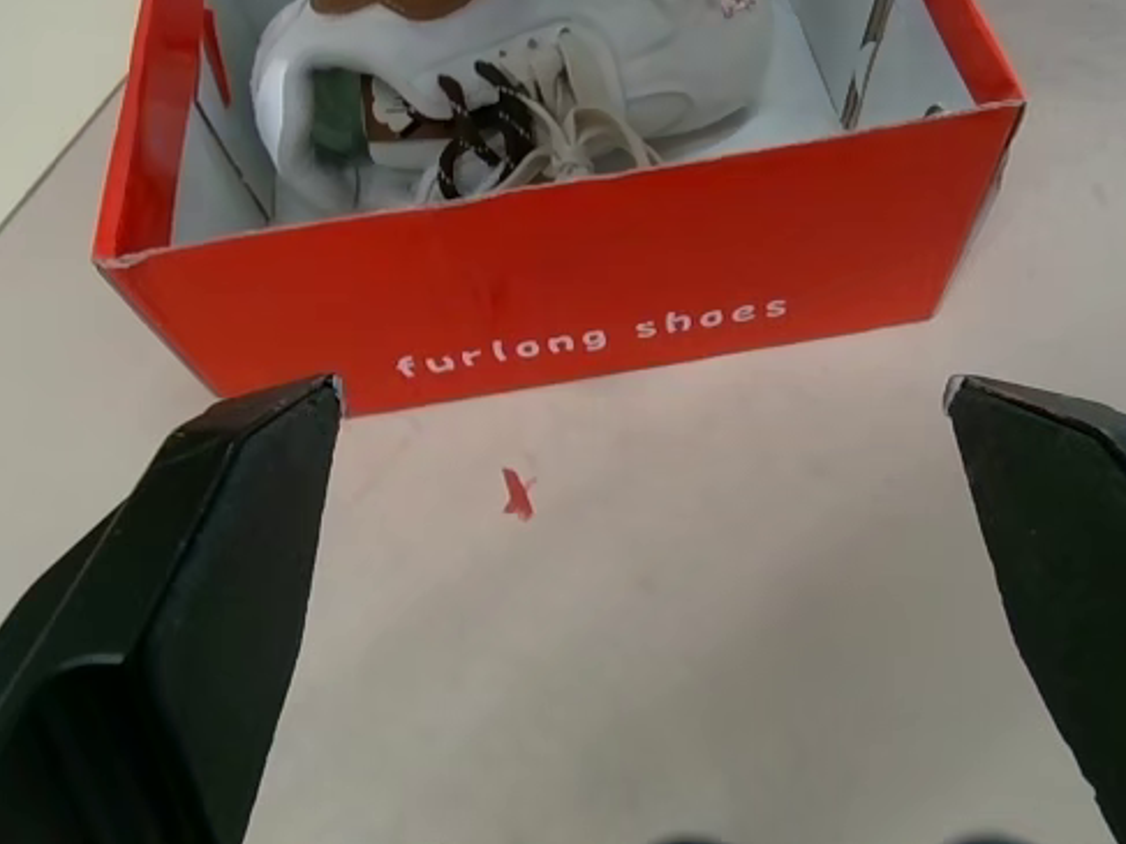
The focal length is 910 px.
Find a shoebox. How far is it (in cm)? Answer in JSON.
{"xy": [821, 216], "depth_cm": 20.6}
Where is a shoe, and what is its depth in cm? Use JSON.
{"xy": [673, 38], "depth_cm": 26.3}
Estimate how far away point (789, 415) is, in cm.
23.8
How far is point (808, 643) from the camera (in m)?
0.208
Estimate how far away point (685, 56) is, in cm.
26.8
